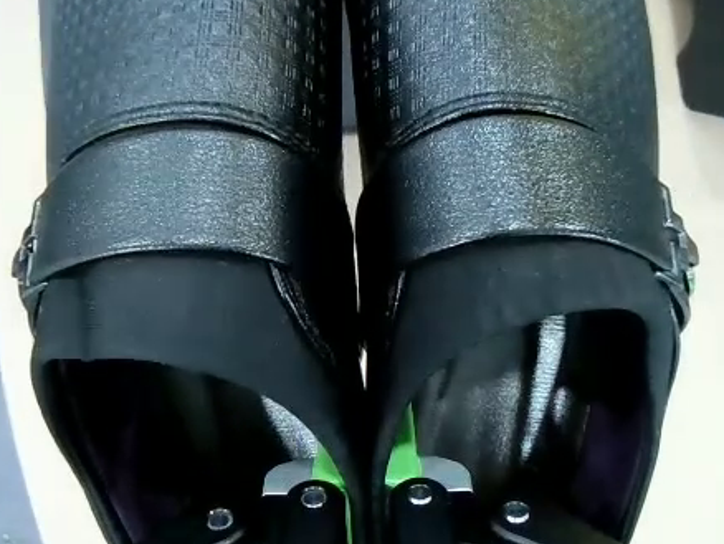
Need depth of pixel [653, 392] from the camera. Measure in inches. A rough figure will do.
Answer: Roughly 4 in.
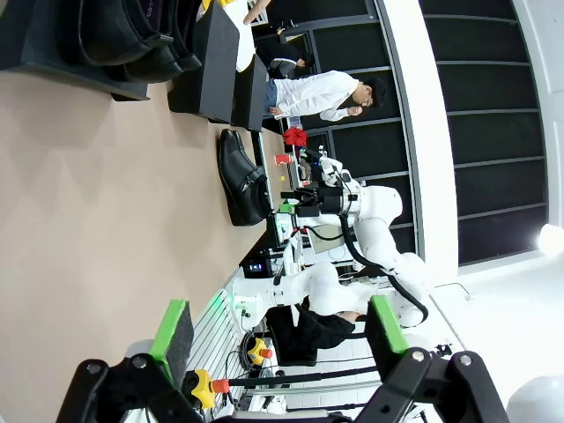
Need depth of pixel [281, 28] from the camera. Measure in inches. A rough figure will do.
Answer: Roughly 176 in.
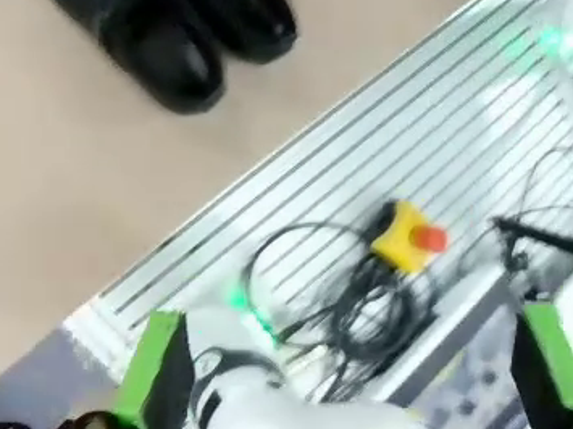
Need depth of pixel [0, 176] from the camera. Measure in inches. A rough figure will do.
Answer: Roughly 20 in.
